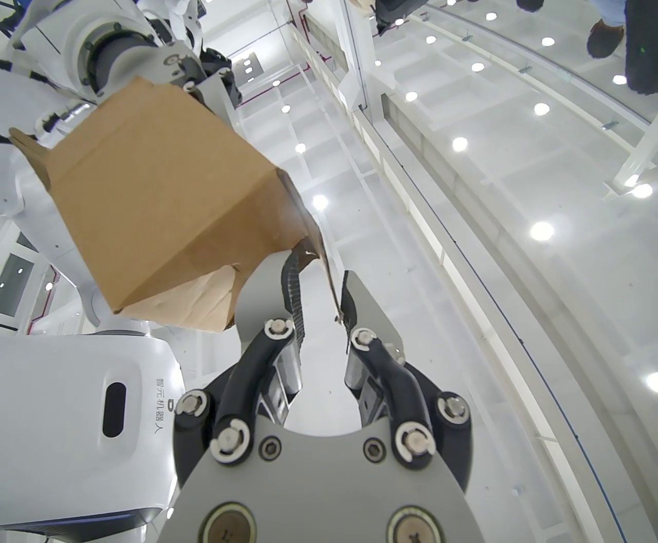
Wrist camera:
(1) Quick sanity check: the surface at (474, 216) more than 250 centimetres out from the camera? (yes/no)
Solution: Yes.
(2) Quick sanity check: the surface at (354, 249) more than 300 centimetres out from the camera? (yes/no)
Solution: Yes.
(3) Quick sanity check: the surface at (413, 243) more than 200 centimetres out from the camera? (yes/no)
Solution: Yes.
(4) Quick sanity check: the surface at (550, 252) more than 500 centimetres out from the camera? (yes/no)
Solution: No.
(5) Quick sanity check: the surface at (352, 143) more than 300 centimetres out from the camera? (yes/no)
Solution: Yes.
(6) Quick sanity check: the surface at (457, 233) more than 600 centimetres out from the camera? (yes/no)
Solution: No.
